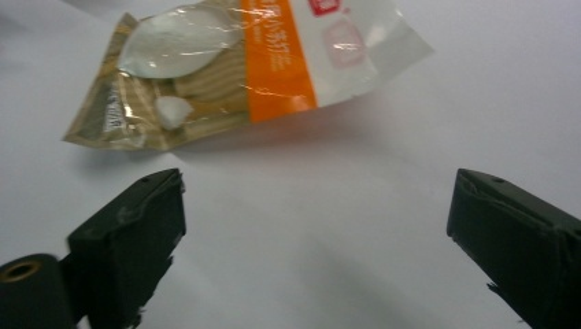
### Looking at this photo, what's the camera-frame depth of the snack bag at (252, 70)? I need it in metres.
roughly 0.172 m

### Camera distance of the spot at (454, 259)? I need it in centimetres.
roughly 14.6 cm

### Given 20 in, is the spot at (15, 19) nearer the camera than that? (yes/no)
yes

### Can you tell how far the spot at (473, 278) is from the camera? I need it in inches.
roughly 5.5 in

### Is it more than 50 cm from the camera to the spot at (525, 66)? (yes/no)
no

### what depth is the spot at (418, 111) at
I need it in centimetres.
roughly 20.4 cm

